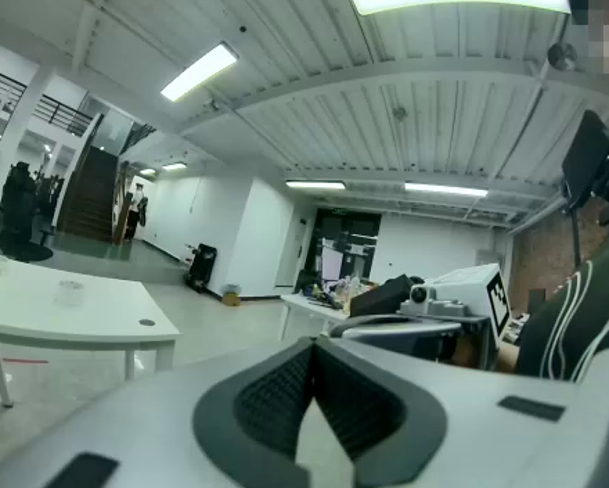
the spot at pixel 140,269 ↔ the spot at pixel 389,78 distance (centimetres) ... 378
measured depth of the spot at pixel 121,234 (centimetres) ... 335
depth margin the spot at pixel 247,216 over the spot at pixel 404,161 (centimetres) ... 84
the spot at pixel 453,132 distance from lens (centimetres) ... 158
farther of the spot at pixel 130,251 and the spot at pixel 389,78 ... spot at pixel 130,251
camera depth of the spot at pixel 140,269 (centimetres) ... 271
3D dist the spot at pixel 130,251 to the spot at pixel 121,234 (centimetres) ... 57
